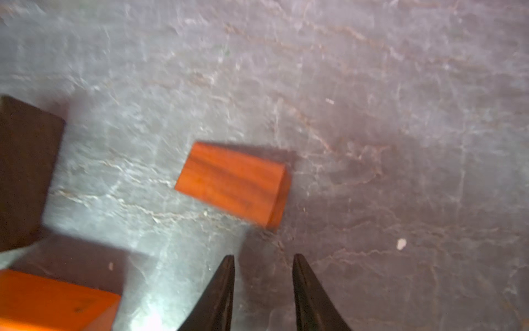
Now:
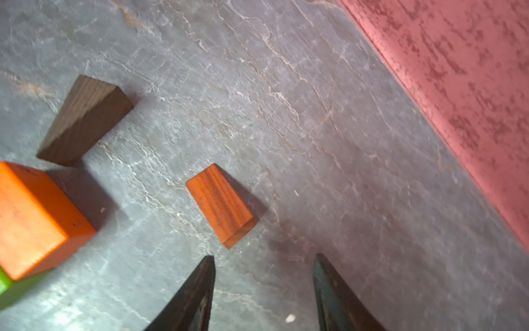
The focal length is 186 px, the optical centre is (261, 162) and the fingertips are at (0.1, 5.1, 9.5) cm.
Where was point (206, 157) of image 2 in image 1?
[197, 125]
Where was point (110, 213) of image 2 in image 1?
[123, 264]
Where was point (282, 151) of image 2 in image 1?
[285, 61]
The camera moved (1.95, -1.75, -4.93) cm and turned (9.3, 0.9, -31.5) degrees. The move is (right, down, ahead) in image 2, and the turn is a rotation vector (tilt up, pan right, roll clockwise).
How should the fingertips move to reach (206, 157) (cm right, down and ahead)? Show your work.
In image 1: (197, 125)
Lens distortion: small
Without the rotation = (197, 125) rotated by (-9.3, -0.9, 31.5) degrees = (216, 126)
Shift in y = 126 − 157 = -31 px
Pixels from centre = 126 − 162 = -36 px
Depth = (focal length × move down − pixels from centre × move ahead) ÷ shift = (186 × (-1.75) − (-36) × (-4.93)) ÷ (-31) = (-325.5 − 177.48) ÷ (-31) = -502.98 ÷ (-31) = 16.2 cm
Right of the camera = (x − centre x) × depth ÷ focal length = (206 − 261) × 16.2 ÷ 186 = -4.8 cm
Down from the camera = (y − centre y) × depth ÷ focal length = (157 − 162) × 16.2 ÷ 186 = -0.4 cm
Offset = (right, down, depth) − fingertips = (-4.8, -0.4, 16.2) − (0.1, 5.1, 9.5) = (-4.9, -5.5, 6.7) cm
If I closed now, would that point be between the fingertips? no
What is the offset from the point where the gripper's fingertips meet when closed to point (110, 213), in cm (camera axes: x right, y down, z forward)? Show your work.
In image 1: (123, 264)
Lens distortion: small
Without the rotation = (123, 264) rotated by (-9.3, -0.9, 31.5) degrees = (64, 207)
Shift in x = 64 − 110 = -46 px
Pixels from centre = 64 − 261 = -197 px
Depth = (focal length × move right − pixels from centre × move ahead) ÷ shift = (186 × 1.95 − (-197) × (-4.93)) ÷ (-46) = (362.7 − 971.21) ÷ (-46) = -608.51 ÷ (-46) = 13.2 cm
Right of the camera ≈ -10.8 cm
Down from the camera ≈ 3.4 cm
Offset = (right, down, depth) − fingertips = (-10.8, 3.4, 13.2) − (0.1, 5.1, 9.5) = (-10.9, -1.7, 3.7) cm
If I closed now, would that point be between the fingertips? no
